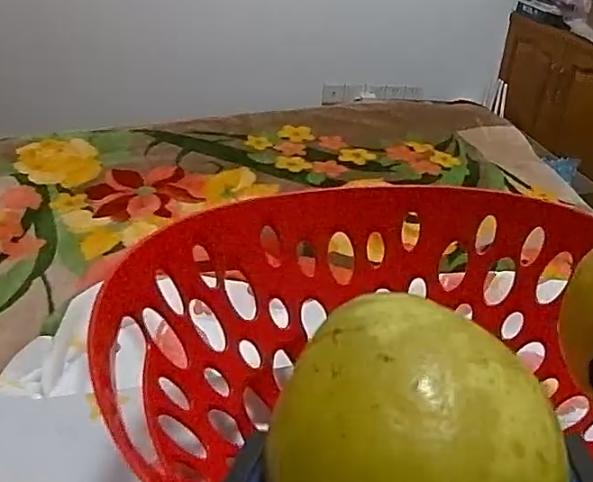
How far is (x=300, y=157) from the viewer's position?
3.966 feet

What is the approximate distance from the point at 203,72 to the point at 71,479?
6.283 feet

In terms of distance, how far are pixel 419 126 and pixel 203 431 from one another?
1263 millimetres

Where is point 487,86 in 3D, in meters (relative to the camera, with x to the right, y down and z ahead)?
(0.808, -0.699, 2.269)

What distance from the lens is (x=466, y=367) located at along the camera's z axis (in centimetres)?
8.6

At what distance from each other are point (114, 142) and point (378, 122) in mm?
650

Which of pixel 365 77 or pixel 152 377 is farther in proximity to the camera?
pixel 365 77

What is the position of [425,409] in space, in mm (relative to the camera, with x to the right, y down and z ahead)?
(19, 25, 79)

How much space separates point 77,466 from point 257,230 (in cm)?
15.0

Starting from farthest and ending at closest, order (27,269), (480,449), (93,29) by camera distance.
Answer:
(93,29) > (27,269) > (480,449)

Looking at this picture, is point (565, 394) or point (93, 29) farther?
point (93, 29)

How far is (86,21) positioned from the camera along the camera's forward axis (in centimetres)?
176.5

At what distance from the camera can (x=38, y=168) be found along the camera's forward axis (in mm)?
1098

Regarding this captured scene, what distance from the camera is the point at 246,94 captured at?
2.08 metres

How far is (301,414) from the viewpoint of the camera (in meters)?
0.09

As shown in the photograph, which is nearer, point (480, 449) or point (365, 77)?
point (480, 449)

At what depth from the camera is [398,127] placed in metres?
1.36

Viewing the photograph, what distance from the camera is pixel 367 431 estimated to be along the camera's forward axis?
0.260 feet

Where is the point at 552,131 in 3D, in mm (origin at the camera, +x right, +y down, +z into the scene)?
(946, -437, 1903)

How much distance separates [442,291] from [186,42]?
1.84 metres

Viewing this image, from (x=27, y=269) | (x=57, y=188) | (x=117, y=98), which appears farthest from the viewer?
(x=117, y=98)

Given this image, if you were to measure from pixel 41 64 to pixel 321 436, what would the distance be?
2.08 meters

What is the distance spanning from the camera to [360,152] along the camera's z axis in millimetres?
1241
